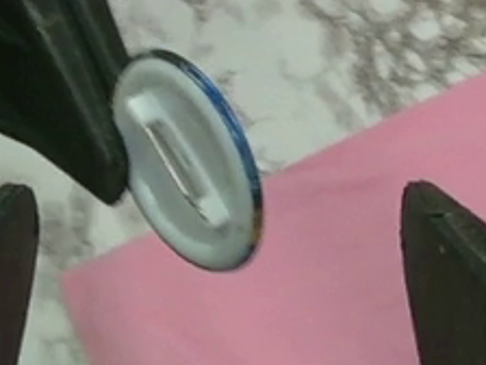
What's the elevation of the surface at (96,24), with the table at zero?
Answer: 33.8 cm
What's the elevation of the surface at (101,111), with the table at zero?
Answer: 33.1 cm
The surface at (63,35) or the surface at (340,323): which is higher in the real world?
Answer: the surface at (63,35)
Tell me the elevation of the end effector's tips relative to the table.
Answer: 33.2 cm
